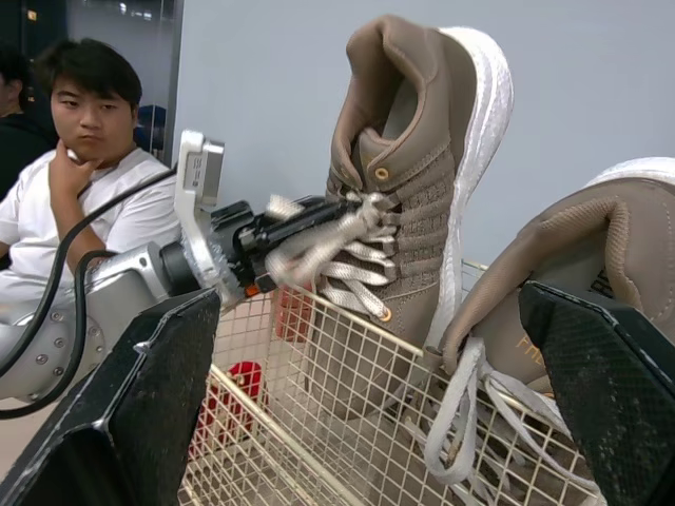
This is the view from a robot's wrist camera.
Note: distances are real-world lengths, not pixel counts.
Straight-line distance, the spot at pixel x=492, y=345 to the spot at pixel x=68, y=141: 984 millimeters.
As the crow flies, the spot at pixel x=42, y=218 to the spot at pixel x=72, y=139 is 201 millimeters.
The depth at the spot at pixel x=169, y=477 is 71 millimeters.
